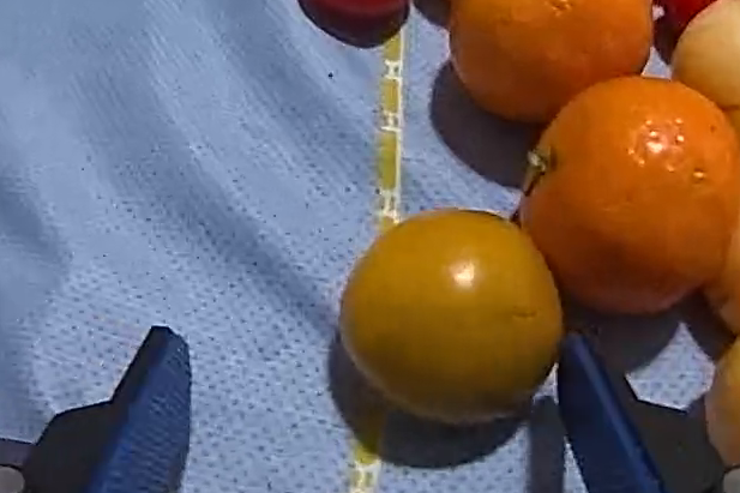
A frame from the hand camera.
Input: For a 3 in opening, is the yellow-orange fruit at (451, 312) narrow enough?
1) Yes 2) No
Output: 1) Yes
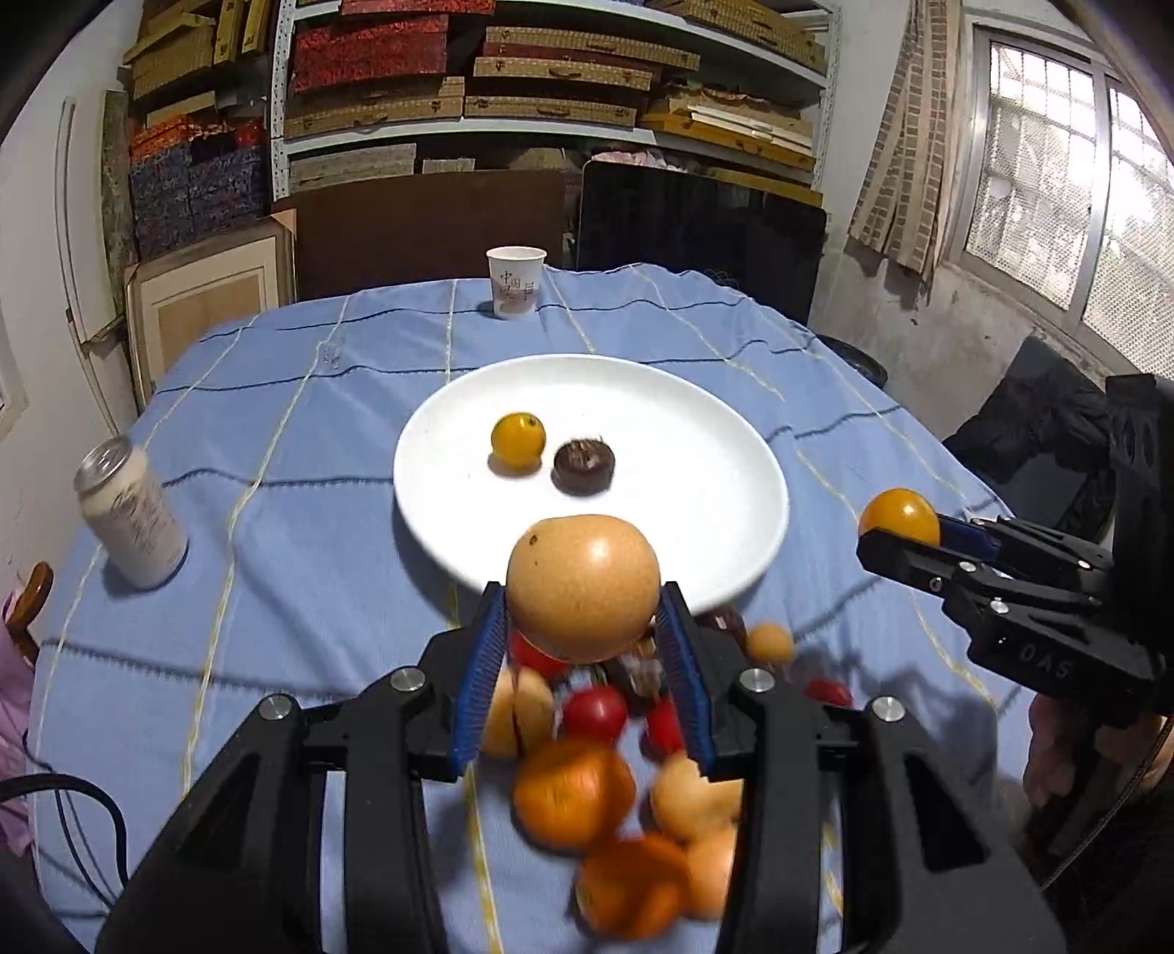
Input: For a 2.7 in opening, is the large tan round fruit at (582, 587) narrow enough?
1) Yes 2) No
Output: 1) Yes
